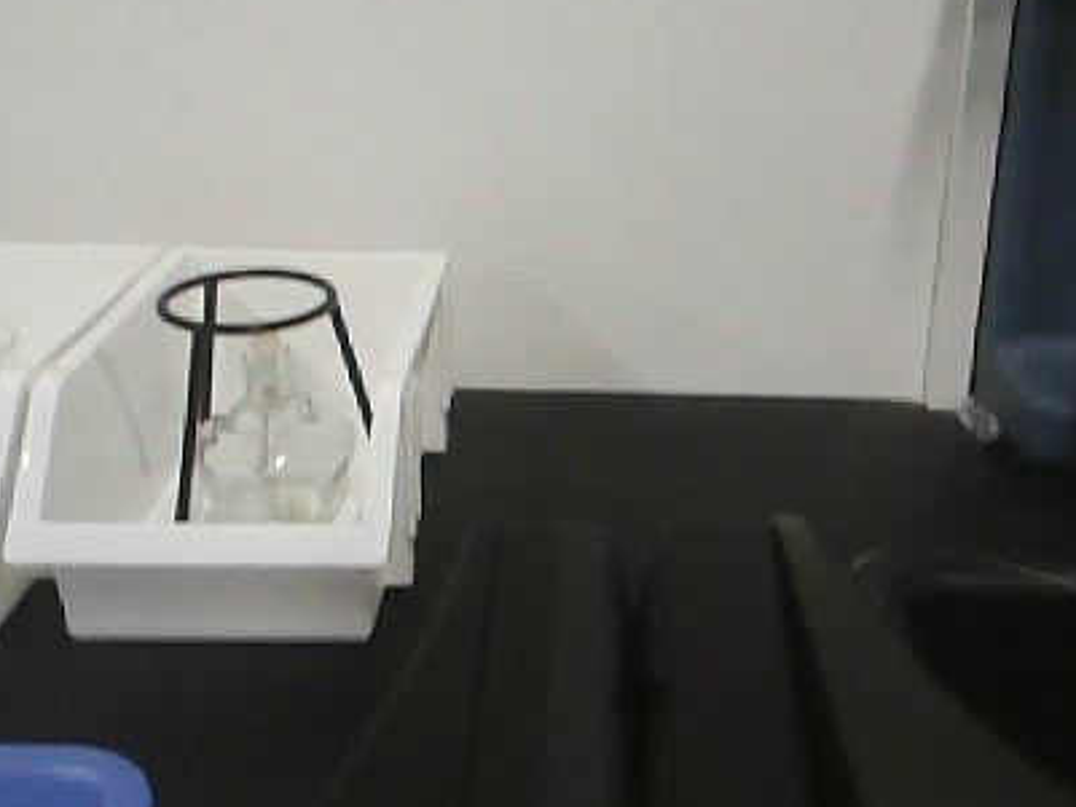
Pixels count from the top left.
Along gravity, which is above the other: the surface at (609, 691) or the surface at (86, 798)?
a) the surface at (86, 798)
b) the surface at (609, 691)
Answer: b)
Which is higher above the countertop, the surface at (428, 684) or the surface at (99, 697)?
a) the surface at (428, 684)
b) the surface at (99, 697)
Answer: a)
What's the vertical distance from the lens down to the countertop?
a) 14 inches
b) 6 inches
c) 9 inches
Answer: a)
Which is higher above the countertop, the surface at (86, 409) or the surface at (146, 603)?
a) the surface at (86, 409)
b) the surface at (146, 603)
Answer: a)
